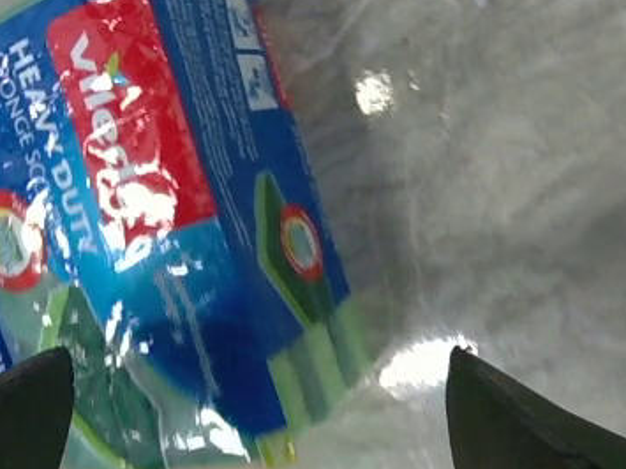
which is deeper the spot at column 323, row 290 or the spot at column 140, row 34 The spot at column 323, row 290
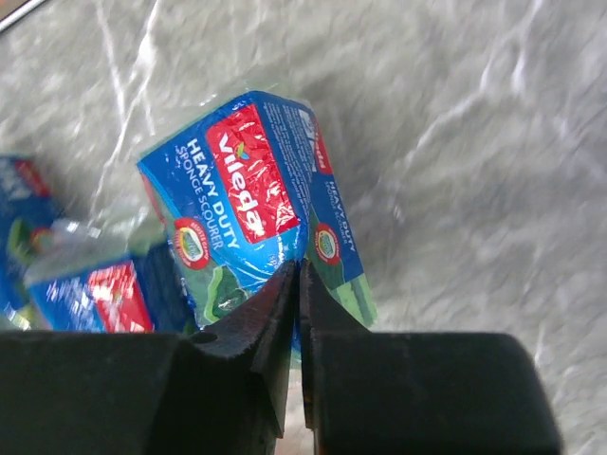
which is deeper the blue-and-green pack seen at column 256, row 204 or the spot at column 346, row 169 The spot at column 346, row 169
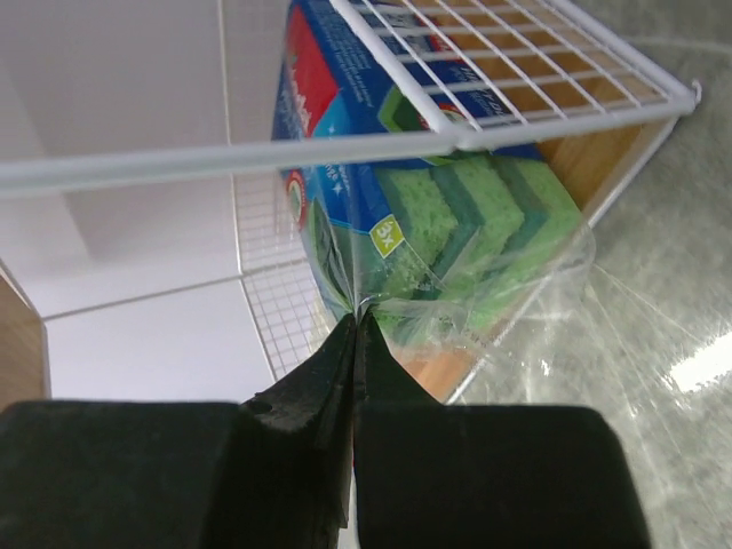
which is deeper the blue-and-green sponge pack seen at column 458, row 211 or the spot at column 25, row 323 The spot at column 25, row 323
